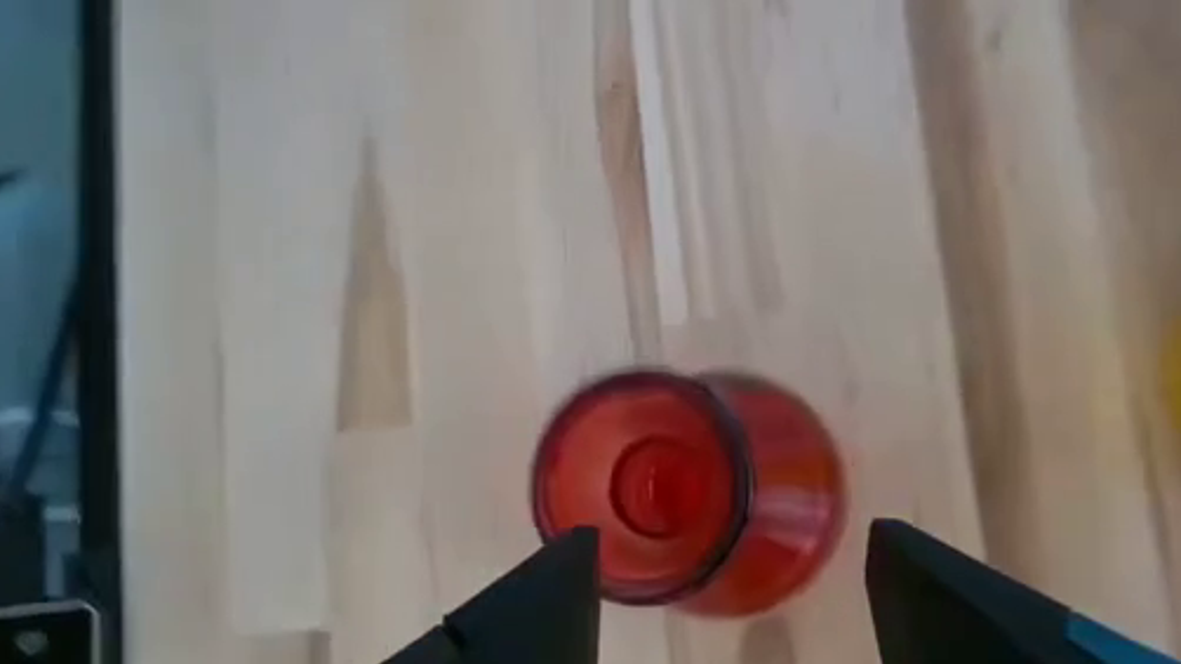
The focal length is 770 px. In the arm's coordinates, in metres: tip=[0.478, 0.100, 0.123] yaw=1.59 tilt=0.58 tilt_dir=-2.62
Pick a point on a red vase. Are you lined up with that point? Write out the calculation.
Red vase: at (688, 462)
Where the gripper would land: (809, 543)
Gap right in the picture ≈ -0.016 m
Gap up in the picture ≈ 0.015 m
Picture right, in the arm's axes = (cos(yaw), sin(yaw)) = (cos(1.59), sin(1.59)) = (-0.019, 1.000)
Picture up, in the arm's axes = (-sin(yaw), cos(yaw)) = (-1.000, -0.019)
Move = gap right * picture right + gap up * picture up = -0.016 * (-0.019, 1.000) + 0.015 * (-1.000, -0.019) = (-0.015, -0.016) m
New position = tip + move = (0.478, 0.100) + (-0.015, -0.016) = (0.463, 0.084) m
Length of the move = sqrt((-0.015)^2 + (-0.016)^2) = 0.022 m
Lined up (within 0.02 m)? 0.022 >= 0.02, so no
